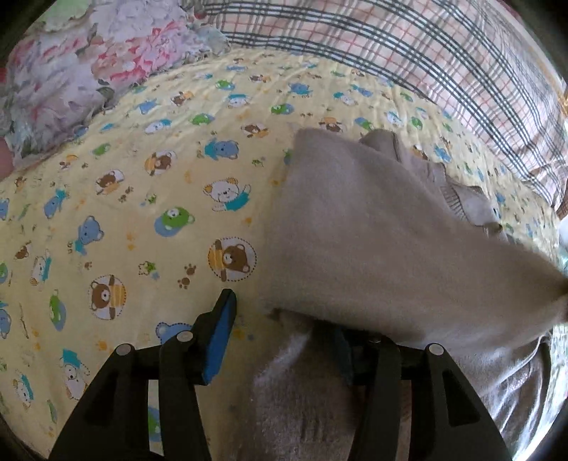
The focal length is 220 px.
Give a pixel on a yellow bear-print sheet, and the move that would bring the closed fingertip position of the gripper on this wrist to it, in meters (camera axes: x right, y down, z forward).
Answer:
[142,213], offset (-0.103, -0.054, 0.010)

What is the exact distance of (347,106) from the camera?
241 mm

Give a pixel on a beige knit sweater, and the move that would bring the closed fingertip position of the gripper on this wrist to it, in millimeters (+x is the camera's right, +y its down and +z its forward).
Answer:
[355,231], offset (40, -39, -20)

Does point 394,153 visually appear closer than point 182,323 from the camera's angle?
No

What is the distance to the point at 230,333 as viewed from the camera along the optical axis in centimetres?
11.3

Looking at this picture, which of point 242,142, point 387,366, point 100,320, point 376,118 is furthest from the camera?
point 376,118

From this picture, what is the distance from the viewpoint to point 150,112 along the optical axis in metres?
0.20

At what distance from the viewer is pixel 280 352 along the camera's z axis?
4.04 inches

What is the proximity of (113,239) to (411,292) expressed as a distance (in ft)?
0.62

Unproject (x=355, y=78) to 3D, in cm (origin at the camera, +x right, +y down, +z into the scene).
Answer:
(12.8, -27.2, 28.2)

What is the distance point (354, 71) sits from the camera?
294 millimetres

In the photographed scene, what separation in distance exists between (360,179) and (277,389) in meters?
0.13

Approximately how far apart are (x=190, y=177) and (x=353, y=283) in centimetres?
14.5

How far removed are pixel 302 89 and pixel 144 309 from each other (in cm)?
30.1

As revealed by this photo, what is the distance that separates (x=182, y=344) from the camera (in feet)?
0.23

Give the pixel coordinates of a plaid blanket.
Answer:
[426, 53]

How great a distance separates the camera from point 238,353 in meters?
0.11

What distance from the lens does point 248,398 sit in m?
0.09

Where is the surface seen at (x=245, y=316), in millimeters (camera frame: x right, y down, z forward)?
(-19, 45, 119)
